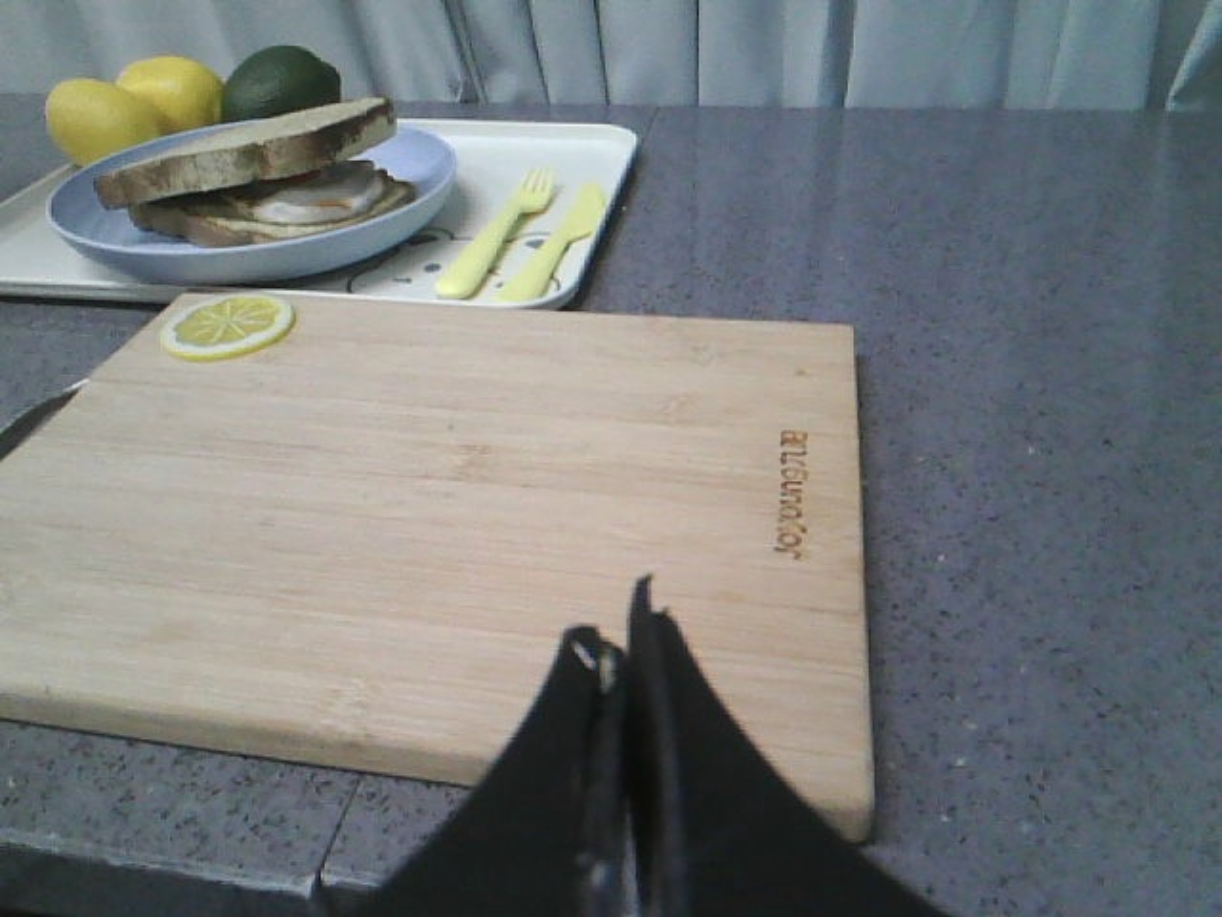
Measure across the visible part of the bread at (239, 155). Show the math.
True size ~ 16.3 cm
Opposite edges: (96, 188), (394, 121)
Apparent size = sqrt((394 - 96)**2 + (188 - 121)**2) = 305 px
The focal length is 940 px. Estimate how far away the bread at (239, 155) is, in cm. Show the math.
Distance = focal length * true size / apparent size = 940 * 16.3 / 305 = 50.2 cm
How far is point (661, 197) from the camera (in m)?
0.598
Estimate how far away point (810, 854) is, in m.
0.067
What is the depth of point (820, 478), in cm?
33.7
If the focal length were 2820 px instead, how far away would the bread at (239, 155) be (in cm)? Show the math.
Distance = focal length * true size / apparent size = 2820 * 16.3 / 305 = 150.7 cm
